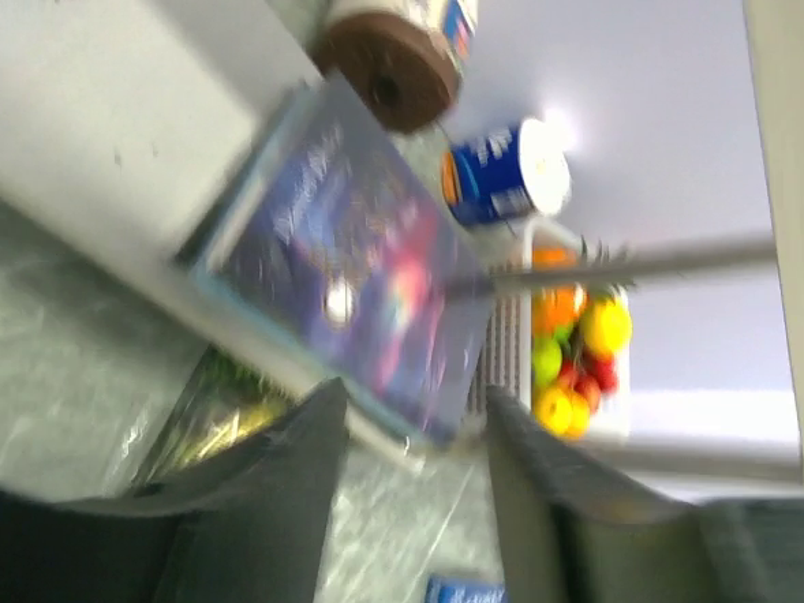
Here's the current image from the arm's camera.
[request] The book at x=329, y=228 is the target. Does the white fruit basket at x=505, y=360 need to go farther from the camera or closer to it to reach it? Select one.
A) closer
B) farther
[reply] A
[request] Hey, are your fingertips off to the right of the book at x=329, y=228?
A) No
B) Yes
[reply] B
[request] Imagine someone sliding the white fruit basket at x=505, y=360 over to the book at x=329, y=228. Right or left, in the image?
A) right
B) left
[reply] B
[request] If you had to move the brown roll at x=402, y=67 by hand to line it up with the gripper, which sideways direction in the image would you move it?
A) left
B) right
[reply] B
